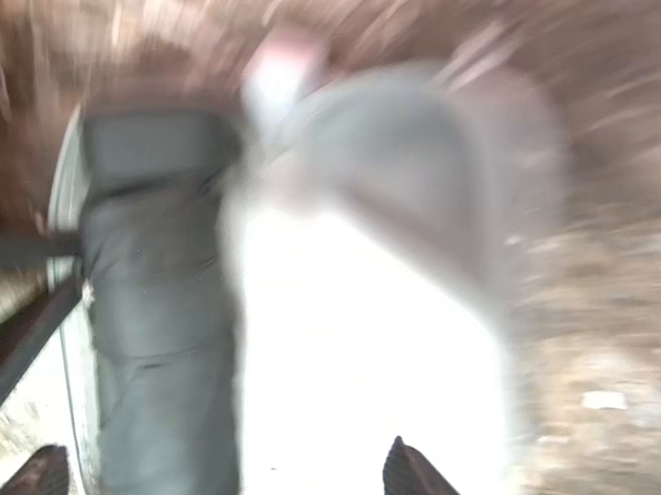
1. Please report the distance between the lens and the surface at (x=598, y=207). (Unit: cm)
The z-distance from the camera to the surface at (x=598, y=207) is 20.1 cm.
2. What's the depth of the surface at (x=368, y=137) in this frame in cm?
Looking through the camera, the surface at (x=368, y=137) is about 19.3 cm away.
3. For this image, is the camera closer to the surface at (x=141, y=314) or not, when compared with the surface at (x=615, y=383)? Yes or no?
Yes.
